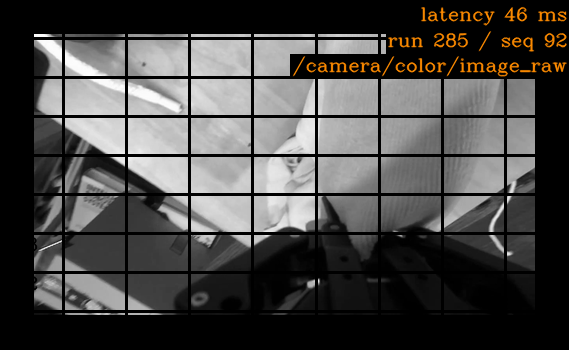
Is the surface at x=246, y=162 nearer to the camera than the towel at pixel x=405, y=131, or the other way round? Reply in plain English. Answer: The closer one is the towel at pixel x=405, y=131.
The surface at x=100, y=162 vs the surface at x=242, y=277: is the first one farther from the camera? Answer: Yes.
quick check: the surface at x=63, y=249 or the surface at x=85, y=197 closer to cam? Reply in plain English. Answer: Closer: the surface at x=63, y=249
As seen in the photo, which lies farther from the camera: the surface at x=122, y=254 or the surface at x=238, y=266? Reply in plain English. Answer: The surface at x=122, y=254 sits farther back.
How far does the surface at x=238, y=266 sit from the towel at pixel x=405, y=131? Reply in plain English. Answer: Around 0.09 meters.
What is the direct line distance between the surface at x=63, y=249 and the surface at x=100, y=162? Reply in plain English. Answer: My estimate is 0.35 meters.
